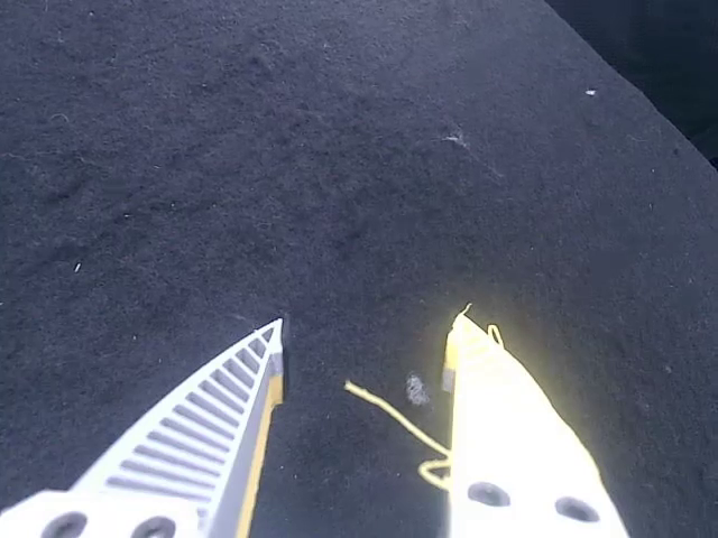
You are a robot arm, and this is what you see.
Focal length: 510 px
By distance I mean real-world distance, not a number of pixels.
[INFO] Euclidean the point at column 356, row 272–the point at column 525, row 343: 3.4 in
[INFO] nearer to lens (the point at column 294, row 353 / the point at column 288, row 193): The point at column 294, row 353
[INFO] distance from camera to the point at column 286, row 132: 9.9 in
